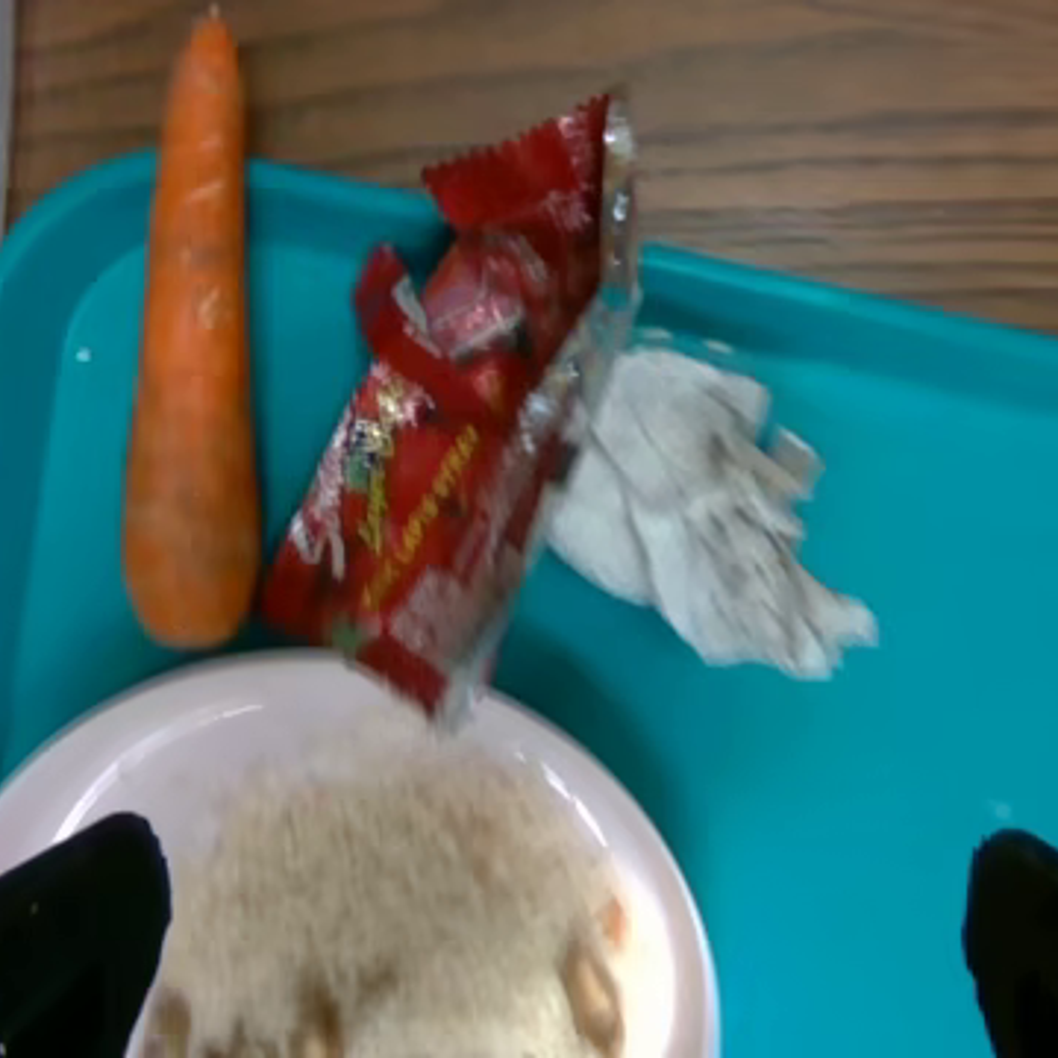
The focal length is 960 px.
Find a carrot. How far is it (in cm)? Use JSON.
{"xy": [192, 495], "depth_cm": 19.8}
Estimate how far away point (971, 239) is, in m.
0.231
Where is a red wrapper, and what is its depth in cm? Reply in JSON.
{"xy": [412, 530], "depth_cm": 21.4}
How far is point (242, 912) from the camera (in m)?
0.230
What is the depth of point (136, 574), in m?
0.204
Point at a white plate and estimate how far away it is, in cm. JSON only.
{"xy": [218, 721], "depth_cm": 22.2}
